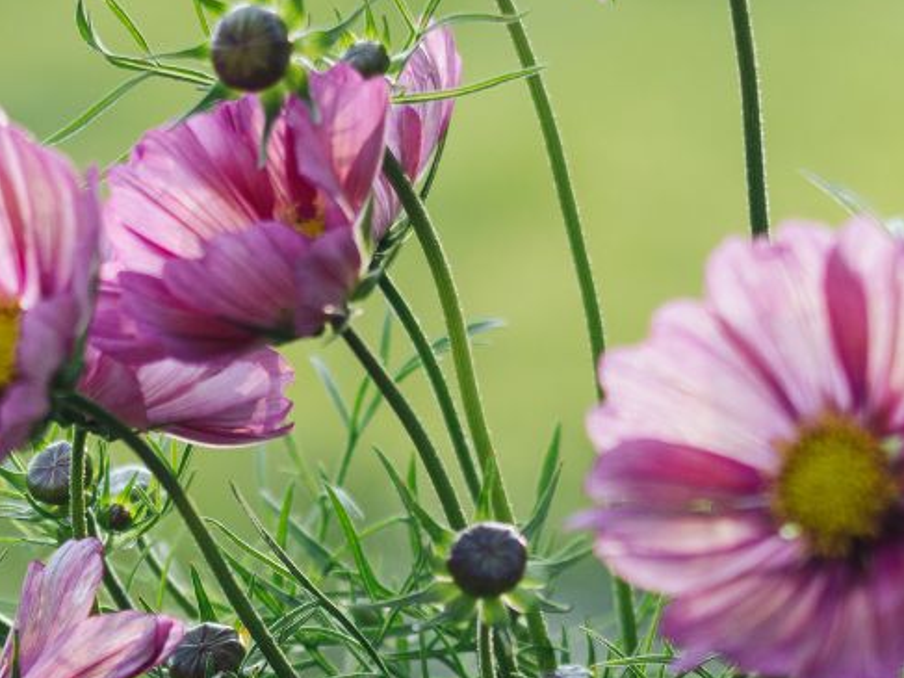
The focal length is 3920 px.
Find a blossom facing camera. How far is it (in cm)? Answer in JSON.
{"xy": [804, 457], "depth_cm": 55.8}
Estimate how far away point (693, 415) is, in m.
0.56
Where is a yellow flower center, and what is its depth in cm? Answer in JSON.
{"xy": [836, 487], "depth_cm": 55.4}
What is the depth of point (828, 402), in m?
0.56
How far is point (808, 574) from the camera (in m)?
0.55
